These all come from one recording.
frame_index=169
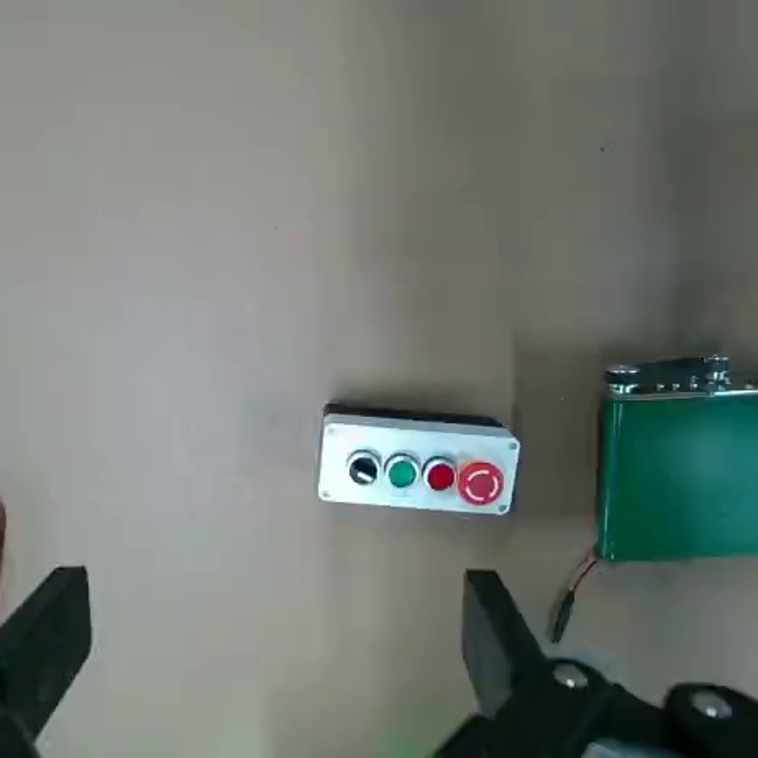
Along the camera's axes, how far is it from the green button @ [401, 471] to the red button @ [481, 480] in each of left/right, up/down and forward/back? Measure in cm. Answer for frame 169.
Right 6.7 centimeters; down 0.6 centimeters; back 0.8 centimeters

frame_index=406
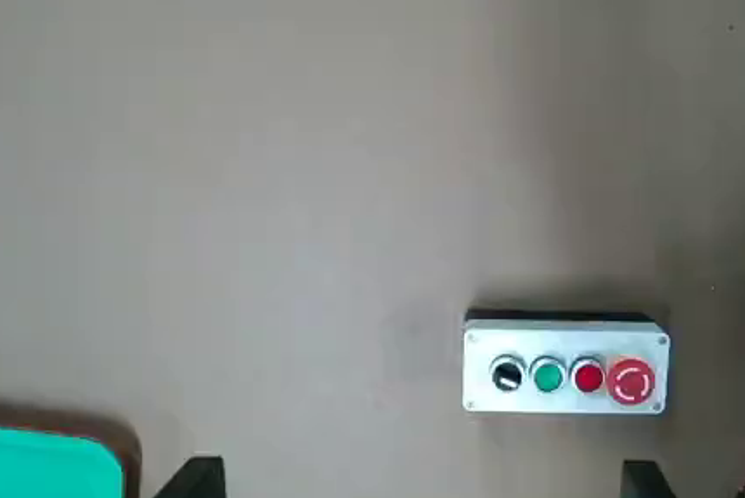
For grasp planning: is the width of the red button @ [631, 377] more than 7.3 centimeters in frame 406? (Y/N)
N

